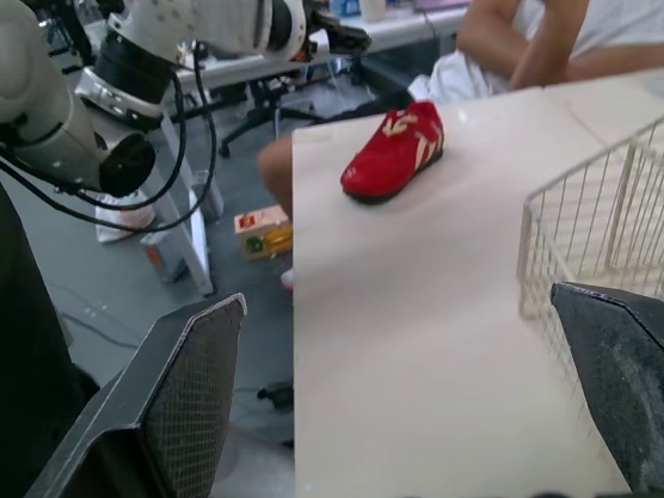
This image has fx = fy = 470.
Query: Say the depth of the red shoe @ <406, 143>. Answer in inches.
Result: 20.7 inches.
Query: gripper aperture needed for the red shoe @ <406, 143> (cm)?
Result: 7.0 centimetres.
